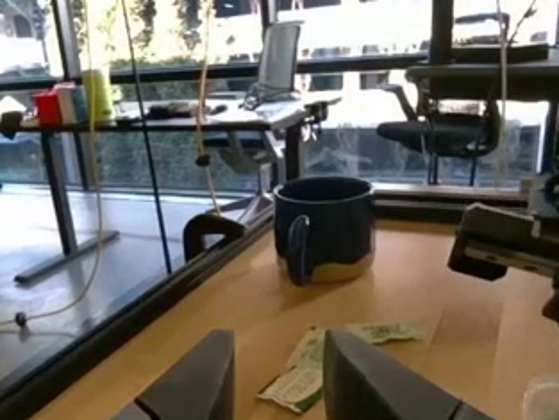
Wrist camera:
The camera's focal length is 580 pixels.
Point (181, 174) vs point (449, 411): is the first one nearer the camera? No
Estimate how far point (124, 381) lies from point (493, 351) in the physical scene. Reply in plain English. Best guess: 0.9 feet.
How far does point (493, 351) lie from the point of view of this shot? Reply in plain English. The camera is 1.5 feet from point (493, 351).
What's the range from the camera to point (288, 168)? Reply in plain English. Point (288, 168) sits about 8.9 feet away.
What's the z-distance of point (124, 381) from the camera? Reply in plain English. Around 1.4 feet.
Can you estimate how far point (59, 322) is from point (449, 411)? Reply in plain English. Roughly 8.6 feet.
